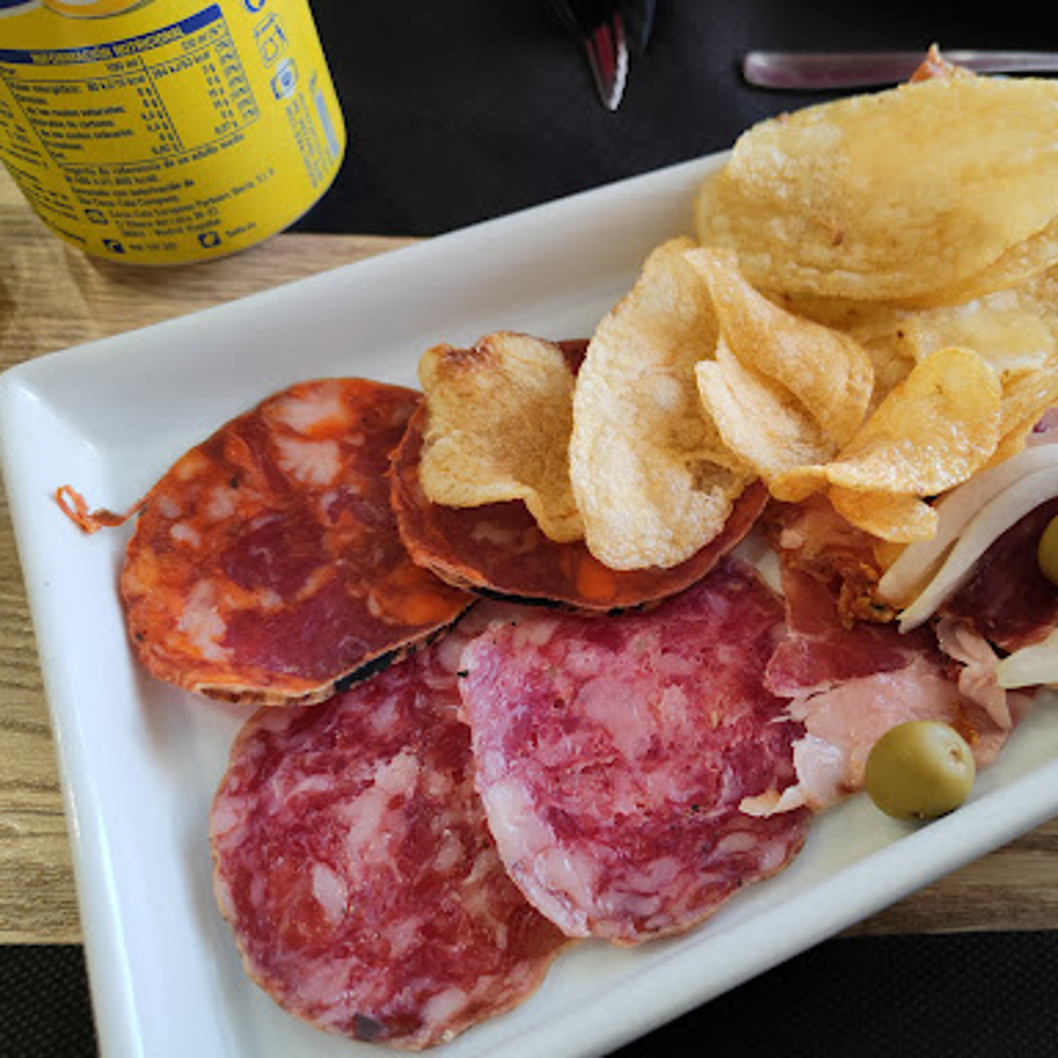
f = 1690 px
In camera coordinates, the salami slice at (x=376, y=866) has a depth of 10 inches.
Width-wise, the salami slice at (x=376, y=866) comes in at 2 inches.
